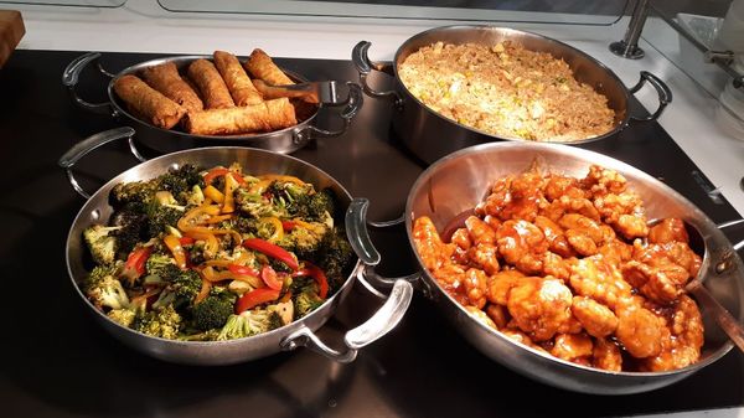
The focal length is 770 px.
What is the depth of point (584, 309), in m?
0.735
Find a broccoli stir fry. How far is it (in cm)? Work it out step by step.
Position in the image: (215, 253)
Edges: (96, 263), (346, 243)
Span in pixels = sqrt((346 - 96)^2 + (263 - 243)^2) = 251 px
Physical span: about 25.7 cm
Distance from the camera = focal length * physical span / span in pixels = 770 * 25.7 / 251 = 78.8 cm
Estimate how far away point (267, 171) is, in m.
0.922
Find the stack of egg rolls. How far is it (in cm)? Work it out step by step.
Position in the image: (211, 96)
Edges: (115, 92), (292, 102)
Span in pixels = sqrt((292 - 115)^2 + (102 - 92)^2) = 177 px
Physical span: about 22.8 cm
Distance from the camera = focal length * physical span / span in pixels = 770 * 22.8 / 177 = 99.2 cm
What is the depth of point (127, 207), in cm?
83.6
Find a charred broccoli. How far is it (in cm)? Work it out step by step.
Position in the image: (252, 323)
Edges: (217, 336), (290, 314)
Span in pixels = sqrt((290 - 217)^2 + (336 - 314)^2) = 76 px
Physical span: about 7.2 cm
Distance from the camera = focal length * physical span / span in pixels = 770 * 7.2 / 76 = 72.9 cm
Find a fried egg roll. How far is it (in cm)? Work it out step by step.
Position in the image: (242, 119)
Edges: (184, 124), (294, 113)
Span in pixels = sqrt((294 - 184)^2 + (124 - 113)^2) = 111 px
Physical span: about 14.0 cm
Distance from the camera = focal length * physical span / span in pixels = 770 * 14.0 / 111 = 97.1 cm
